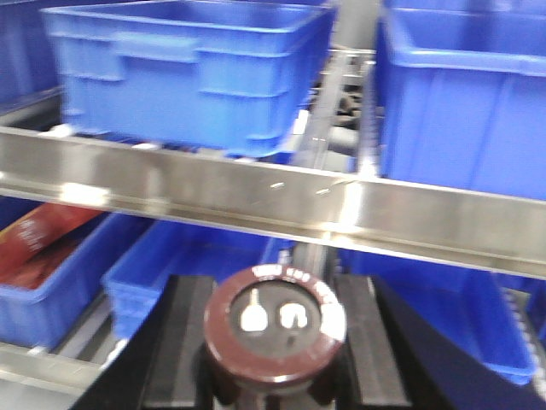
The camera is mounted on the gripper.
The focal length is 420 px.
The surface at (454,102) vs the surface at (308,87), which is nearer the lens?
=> The surface at (454,102)
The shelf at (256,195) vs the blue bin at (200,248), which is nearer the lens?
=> The shelf
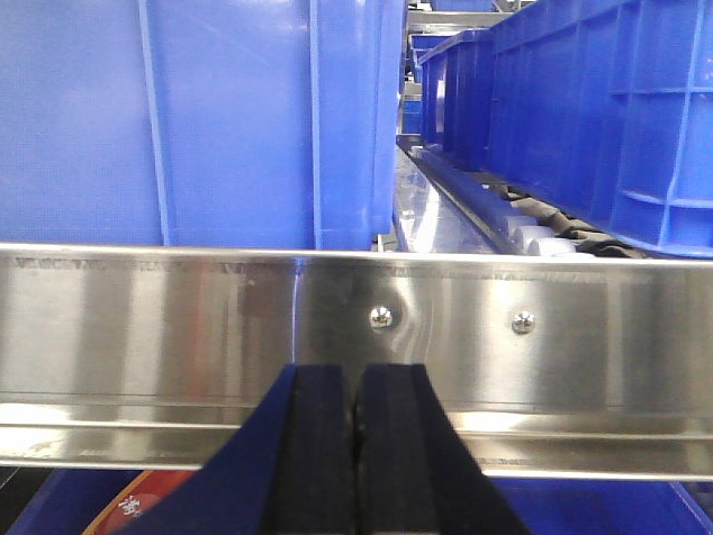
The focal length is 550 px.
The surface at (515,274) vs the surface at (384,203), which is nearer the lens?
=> The surface at (515,274)
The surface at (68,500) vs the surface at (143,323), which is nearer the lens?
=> The surface at (143,323)
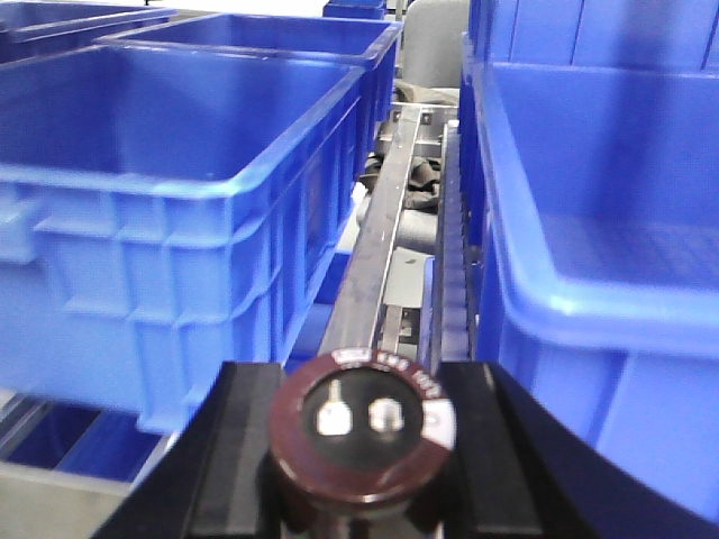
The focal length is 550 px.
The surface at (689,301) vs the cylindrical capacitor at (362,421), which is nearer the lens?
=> The cylindrical capacitor at (362,421)
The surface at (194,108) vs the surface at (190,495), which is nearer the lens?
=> The surface at (190,495)
